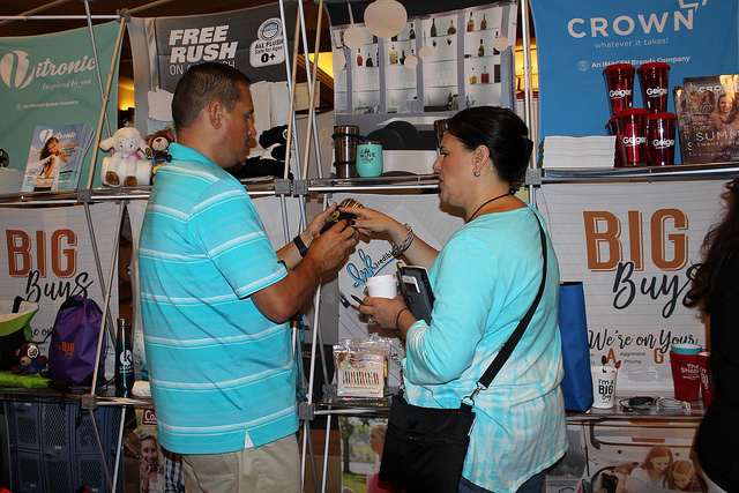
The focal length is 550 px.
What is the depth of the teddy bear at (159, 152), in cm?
255.3
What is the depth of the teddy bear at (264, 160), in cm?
240.4
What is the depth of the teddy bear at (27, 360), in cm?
268.8
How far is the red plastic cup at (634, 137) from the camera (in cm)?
198.5
